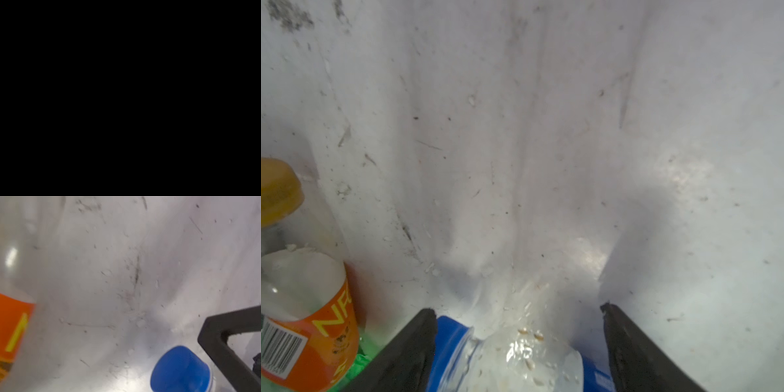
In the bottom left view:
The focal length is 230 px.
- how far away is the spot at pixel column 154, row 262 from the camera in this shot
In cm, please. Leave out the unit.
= 15.0
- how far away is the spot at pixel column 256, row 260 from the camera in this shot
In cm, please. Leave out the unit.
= 17.8
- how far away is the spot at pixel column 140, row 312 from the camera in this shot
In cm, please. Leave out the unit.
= 14.7
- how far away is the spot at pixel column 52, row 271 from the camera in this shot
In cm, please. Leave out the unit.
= 13.1
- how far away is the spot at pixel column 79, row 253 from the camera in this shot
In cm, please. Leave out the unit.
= 13.5
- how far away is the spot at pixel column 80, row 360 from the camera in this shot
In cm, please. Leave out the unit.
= 13.5
